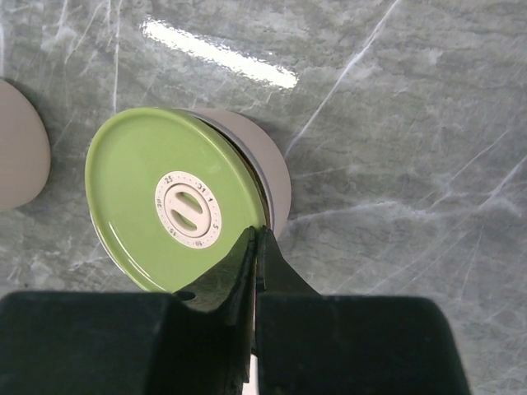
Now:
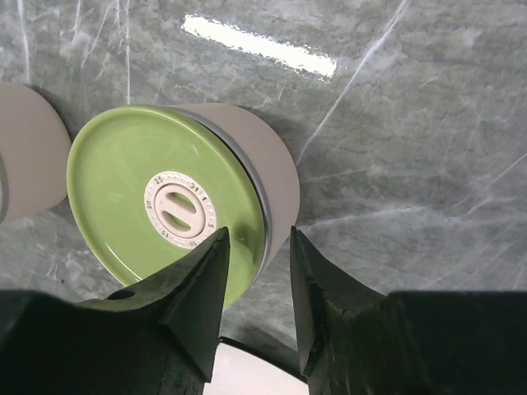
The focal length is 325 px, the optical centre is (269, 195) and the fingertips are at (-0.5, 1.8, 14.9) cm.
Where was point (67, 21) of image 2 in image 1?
[52, 16]
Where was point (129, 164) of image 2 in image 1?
[144, 164]
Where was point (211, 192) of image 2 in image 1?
[218, 194]
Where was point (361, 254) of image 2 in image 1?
[339, 246]
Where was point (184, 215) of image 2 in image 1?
[191, 214]
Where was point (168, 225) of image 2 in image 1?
[176, 223]
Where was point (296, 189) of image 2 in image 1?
[288, 187]
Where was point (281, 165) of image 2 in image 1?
[275, 165]
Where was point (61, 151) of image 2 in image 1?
[39, 146]
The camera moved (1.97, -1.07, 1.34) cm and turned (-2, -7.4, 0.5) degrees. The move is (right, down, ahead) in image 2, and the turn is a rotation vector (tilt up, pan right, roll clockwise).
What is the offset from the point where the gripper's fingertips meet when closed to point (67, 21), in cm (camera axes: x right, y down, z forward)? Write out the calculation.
In image 1: (52, 16)
Lens distortion: small
Without the rotation = (52, 16) rotated by (2, 7.4, -0.5) degrees = (103, 16)
Parallax in x = 103 - 67 = 36 px
Pixels from centre = 103 - 269 = -166 px
Depth = (focal length * move right - pixels from centre * move ahead) / parallax = (325 * 1.97 - (-166) * 1.34) / 36 = (640.25 - (-222.44)) / 36 = 862.69 / 36 = 24.0 cm
Right of the camera: about -15.2 cm
Down from the camera: about -13.1 cm
Offset = (right, down, depth) - fingertips = (-15.2, -13.1, 24.0) - (-0.5, 1.8, 14.9) = (-14.7, -14.9, 9.1) cm
Would closing now pinch that exact spot? no
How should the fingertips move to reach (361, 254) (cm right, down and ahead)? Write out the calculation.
In image 1: (339, 246)
Lens distortion: small
Without the rotation = (339, 246) rotated by (2, 7.4, -0.5) degrees = (384, 235)
Parallax in x = 384 - 361 = 23 px
Pixels from centre = 384 - 269 = 115 px
Depth = (focal length * move right - pixels from centre * move ahead) / parallax = (325 * 1.97 - 115 * 1.34) / 23 = (640.25 - 154.1) / 23 = 486.15 / 23 = 21.1 cm
Right of the camera = (x - centre x) * depth / focal length = (361 - 269) * 21.1 / 325 = 6.0 cm
Down from the camera = (y - centre y) * depth / focal length = (254 - 195) * 21.1 / 325 = 3.8 cm
Offset = (right, down, depth) - fingertips = (6.0, 3.8, 21.1) - (-0.5, 1.8, 14.9) = (6.5, 2.0, 6.2) cm
Would closing now pinch that exact spot? no
